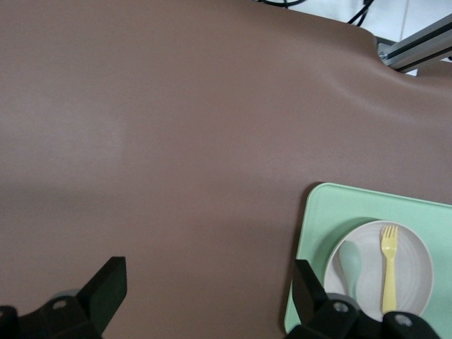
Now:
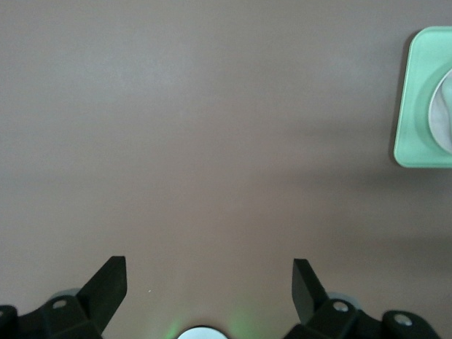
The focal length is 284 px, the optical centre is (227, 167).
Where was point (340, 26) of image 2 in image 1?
[232, 161]
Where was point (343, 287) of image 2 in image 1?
out of view
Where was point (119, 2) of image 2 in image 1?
out of view
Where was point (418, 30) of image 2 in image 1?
[317, 182]
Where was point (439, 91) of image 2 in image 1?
[337, 255]
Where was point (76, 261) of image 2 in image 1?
out of view
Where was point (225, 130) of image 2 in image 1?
[64, 265]
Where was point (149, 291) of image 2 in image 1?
out of view
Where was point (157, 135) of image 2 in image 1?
out of view
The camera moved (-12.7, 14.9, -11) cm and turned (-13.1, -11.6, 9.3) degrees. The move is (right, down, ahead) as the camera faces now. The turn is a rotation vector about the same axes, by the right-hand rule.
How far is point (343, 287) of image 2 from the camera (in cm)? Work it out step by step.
Match in image 1: out of view, so can't triangulate
Depth ≈ 66.1 cm
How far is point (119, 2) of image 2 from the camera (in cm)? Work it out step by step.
Match in image 1: out of view, so can't triangulate
Depth ≈ 52.7 cm
